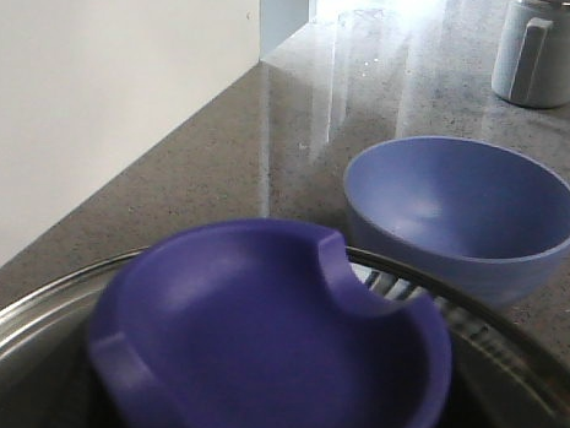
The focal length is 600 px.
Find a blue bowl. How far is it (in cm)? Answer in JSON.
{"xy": [466, 211], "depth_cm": 45.5}
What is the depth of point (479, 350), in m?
0.096
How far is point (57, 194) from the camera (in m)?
0.457
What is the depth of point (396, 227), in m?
0.446
